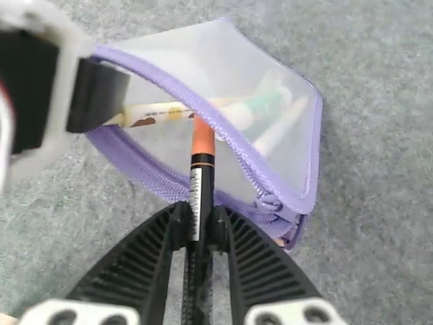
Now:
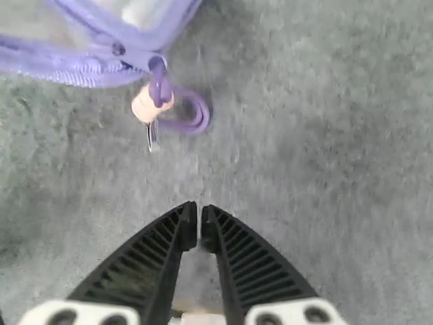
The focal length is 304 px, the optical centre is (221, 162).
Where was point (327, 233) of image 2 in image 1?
out of view
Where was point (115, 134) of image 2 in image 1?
hidden
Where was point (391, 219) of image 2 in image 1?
out of view
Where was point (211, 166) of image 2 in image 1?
hidden
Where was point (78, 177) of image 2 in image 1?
hidden
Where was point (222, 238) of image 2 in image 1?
on the gripper
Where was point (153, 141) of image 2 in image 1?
hidden
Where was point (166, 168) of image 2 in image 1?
hidden
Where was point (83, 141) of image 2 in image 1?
hidden
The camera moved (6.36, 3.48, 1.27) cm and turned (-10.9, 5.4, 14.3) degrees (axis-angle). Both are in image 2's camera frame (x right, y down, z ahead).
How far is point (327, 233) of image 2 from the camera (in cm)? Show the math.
Match in image 1: out of view, so can't triangulate
Estimated depth ≈ 26.0 cm
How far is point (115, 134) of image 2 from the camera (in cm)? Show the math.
Match in image 1: hidden, so can't triangulate
Estimated depth ≈ 26.2 cm
